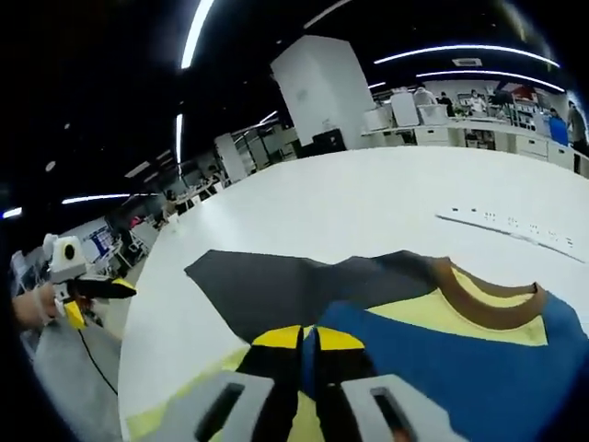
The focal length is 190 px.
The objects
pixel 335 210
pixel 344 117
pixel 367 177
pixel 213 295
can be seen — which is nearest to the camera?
pixel 213 295

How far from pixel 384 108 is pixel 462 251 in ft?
7.878

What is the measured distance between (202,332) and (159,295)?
215mm

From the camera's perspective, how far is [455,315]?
11.4cm

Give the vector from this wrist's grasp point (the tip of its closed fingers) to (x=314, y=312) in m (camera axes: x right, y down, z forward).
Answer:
(-0.002, 0.019, 0.050)

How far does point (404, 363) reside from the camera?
0.103 metres

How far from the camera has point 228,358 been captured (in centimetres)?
15.3

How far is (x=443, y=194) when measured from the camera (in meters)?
0.289

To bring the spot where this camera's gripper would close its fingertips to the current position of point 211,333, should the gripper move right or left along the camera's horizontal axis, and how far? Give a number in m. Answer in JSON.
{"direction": "left", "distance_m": 0.124}

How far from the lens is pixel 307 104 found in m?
2.325

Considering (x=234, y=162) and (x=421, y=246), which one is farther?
(x=234, y=162)

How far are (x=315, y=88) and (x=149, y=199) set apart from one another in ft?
17.053

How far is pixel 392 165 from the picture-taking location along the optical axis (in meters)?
0.532

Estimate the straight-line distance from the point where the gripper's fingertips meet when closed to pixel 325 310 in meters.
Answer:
0.049

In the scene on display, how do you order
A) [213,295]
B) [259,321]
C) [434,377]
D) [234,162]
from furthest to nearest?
[234,162] > [213,295] > [259,321] > [434,377]

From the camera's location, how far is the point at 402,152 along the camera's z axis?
25.70 inches

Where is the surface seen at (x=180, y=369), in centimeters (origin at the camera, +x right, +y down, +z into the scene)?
(-14.2, 15.3, 14.9)

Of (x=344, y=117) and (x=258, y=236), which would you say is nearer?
(x=258, y=236)

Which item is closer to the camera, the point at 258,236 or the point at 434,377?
the point at 434,377

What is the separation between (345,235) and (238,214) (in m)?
0.425

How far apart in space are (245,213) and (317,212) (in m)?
0.284

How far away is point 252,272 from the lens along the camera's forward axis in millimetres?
282

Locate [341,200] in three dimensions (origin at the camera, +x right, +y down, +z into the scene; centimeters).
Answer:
(8.1, -7.8, 41.3)

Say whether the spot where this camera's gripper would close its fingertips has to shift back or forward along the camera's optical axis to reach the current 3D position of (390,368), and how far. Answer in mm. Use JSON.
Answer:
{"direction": "back", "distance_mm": 24}

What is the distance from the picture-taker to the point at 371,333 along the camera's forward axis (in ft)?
0.445

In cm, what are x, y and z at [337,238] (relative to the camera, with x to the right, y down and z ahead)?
(4.9, 0.5, 28.8)

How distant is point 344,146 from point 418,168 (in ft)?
6.880
